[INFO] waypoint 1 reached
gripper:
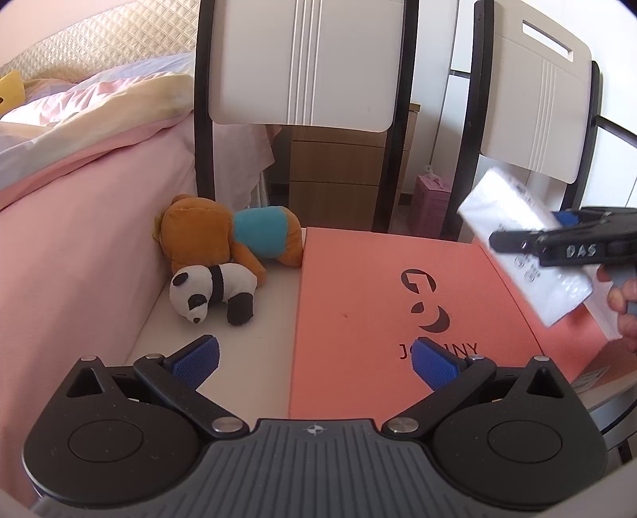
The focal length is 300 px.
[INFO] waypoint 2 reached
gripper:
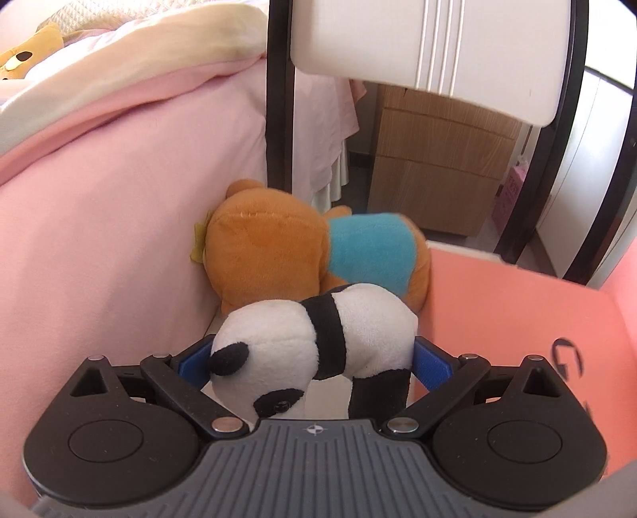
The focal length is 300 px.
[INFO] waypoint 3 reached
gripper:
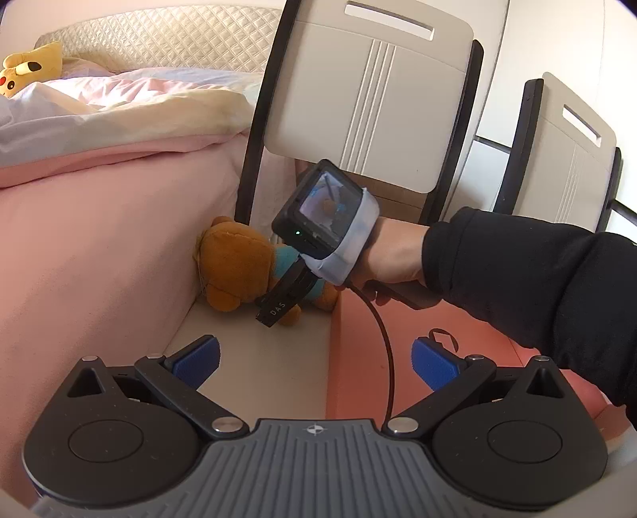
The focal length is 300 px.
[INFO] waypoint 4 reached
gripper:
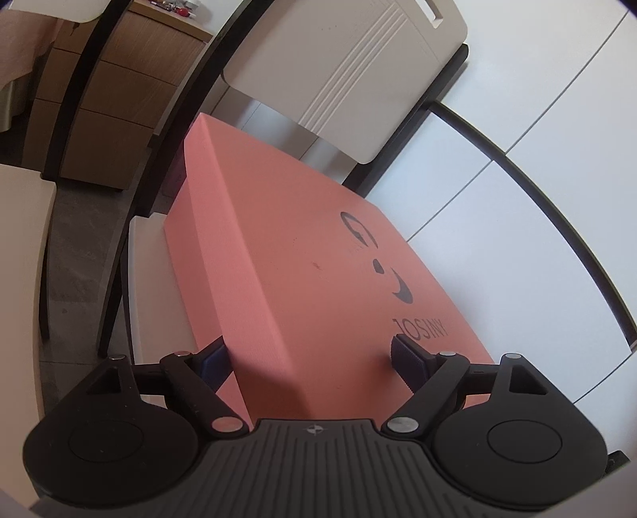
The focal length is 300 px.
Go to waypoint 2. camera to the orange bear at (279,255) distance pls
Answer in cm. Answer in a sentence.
Looking through the camera, the orange bear at (279,255) is about 21.4cm away.
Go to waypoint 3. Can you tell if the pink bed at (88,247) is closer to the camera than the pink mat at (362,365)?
yep
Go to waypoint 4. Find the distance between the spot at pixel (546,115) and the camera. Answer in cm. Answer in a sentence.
The spot at pixel (546,115) sits 30.8cm from the camera.
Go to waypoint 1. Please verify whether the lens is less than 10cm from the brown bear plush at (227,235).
nope
